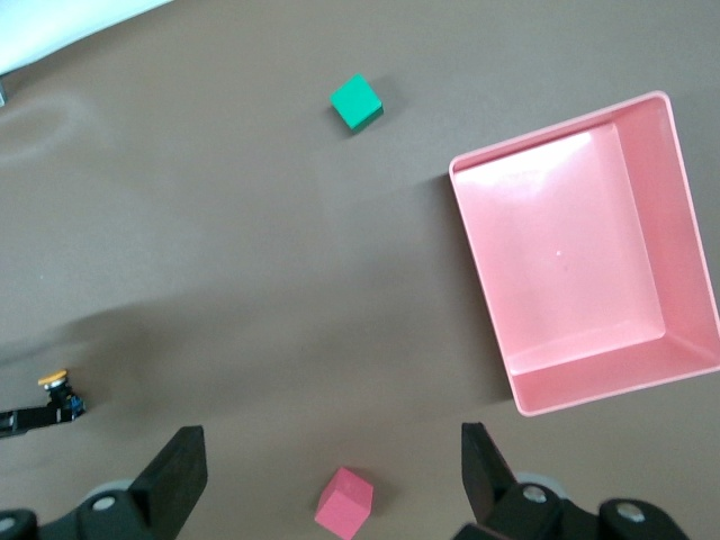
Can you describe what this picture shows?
A view from above a plain grey-brown surface shows an empty pink tray, a green block and a pink block, with two black gripper fingers at the bottom edge and a small black device with a yellow-orange top at the left.
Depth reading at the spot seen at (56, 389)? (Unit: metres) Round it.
0.66
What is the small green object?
It is a green cube-shaped block.
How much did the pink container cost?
I can't tell what the container cost from the photo.
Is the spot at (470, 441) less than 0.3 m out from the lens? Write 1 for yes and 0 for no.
1
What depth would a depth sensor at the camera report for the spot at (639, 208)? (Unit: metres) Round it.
0.57
